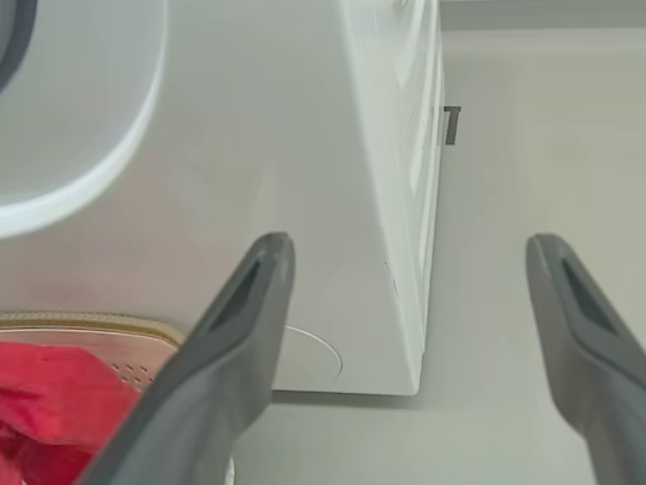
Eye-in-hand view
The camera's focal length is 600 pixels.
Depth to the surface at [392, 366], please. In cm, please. The surface at [392, 366] sits about 43.6 centimetres away.
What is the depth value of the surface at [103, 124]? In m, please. Around 0.318 metres.
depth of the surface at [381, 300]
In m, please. 0.373 metres from the camera.
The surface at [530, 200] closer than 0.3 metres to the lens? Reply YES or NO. NO
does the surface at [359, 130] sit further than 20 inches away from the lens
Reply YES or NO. NO
